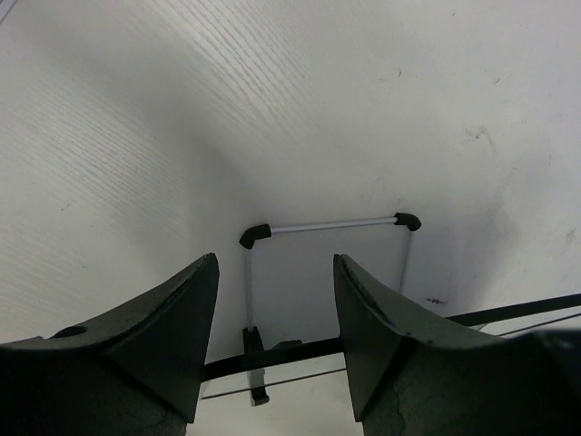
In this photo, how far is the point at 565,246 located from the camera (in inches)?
15.33

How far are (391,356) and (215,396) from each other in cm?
31.3

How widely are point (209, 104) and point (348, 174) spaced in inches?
4.59

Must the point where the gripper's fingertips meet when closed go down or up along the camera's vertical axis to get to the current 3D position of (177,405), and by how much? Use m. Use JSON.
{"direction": "down", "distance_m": 0.033}

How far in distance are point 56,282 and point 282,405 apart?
0.247 metres

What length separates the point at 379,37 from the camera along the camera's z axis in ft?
0.797

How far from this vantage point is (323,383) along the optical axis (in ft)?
1.222

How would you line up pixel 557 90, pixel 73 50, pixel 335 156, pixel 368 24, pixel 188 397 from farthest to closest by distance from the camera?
pixel 557 90
pixel 335 156
pixel 368 24
pixel 73 50
pixel 188 397

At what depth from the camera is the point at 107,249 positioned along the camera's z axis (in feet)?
0.824

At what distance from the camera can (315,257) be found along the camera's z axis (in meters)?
0.304

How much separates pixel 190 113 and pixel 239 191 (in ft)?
0.208

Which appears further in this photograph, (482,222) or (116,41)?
(482,222)

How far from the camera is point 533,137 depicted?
31.5 cm

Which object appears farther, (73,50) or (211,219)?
(211,219)

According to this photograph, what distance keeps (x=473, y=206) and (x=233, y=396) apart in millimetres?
290

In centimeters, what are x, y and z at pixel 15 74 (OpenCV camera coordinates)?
(-15.2, -8.2, 19.7)

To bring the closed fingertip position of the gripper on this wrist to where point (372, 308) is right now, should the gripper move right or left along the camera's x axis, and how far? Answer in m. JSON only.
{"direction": "right", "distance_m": 0.026}

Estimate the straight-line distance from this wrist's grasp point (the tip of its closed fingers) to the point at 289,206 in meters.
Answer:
0.131

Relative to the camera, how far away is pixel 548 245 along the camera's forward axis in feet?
1.251

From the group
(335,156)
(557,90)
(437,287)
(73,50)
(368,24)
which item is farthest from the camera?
(437,287)

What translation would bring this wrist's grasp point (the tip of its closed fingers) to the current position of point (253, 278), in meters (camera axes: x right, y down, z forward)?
(-0.024, 0.029, 0.146)

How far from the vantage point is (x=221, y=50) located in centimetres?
22.0

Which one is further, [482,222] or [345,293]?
[482,222]

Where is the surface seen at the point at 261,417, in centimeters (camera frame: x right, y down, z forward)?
(-2.8, 20.2, 36.8)

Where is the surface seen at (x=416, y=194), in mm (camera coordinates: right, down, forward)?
(109, -23, 306)

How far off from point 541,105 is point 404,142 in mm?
133

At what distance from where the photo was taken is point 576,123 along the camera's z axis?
12.64 inches
